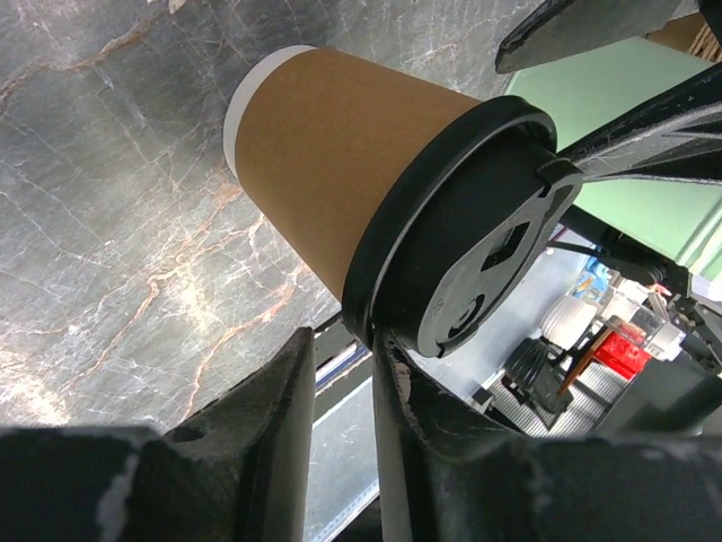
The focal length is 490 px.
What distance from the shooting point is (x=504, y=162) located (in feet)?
0.405

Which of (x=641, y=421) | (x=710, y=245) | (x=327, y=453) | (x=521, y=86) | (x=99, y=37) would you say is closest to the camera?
(x=99, y=37)

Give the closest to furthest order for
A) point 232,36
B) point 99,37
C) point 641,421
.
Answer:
point 99,37 → point 232,36 → point 641,421

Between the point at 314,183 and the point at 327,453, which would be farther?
the point at 327,453

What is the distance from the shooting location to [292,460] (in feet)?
0.282

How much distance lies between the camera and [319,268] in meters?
0.143

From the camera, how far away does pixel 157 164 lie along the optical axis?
0.542 ft

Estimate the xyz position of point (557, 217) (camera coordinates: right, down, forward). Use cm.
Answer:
(5.9, -1.6, 14.9)

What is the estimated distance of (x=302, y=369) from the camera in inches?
4.21

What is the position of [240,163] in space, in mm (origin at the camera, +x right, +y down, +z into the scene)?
(-42, -38, 169)

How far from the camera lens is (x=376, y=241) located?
12.0 cm

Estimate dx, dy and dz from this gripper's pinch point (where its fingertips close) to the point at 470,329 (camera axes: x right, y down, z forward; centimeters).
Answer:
(4.2, 0.0, 1.0)

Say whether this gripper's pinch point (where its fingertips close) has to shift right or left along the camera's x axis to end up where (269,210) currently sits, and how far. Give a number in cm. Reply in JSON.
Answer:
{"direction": "left", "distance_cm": 2.5}

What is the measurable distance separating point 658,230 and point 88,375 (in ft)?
0.991

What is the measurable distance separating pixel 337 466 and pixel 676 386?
13.377 ft

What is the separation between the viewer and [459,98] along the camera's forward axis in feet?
0.442

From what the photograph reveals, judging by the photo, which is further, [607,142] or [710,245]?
[710,245]

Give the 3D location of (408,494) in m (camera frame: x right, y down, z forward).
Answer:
(0.006, 0.028, 0.060)

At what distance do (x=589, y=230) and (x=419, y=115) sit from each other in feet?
1.287

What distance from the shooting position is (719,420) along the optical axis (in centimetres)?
104.8

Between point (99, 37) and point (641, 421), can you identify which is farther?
point (641, 421)

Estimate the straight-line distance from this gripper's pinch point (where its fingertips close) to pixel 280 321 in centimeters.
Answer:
13.8

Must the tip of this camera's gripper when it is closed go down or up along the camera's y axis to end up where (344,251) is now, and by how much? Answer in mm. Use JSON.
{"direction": "up", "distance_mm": 24}

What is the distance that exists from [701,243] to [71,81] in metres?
0.297

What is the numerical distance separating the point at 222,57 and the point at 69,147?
0.184 ft

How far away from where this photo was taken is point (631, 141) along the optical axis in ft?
0.469

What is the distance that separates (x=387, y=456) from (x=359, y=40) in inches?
6.55
